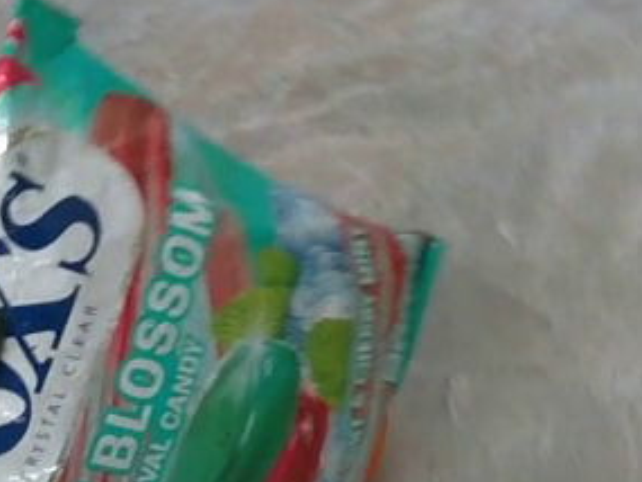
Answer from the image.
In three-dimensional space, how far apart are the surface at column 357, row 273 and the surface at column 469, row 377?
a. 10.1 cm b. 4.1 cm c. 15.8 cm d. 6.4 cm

c

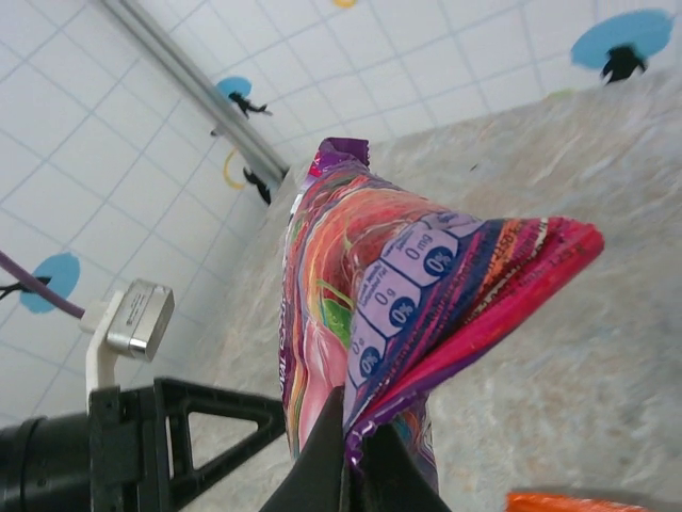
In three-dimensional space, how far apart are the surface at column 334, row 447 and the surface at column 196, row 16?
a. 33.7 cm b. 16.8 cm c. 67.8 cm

c

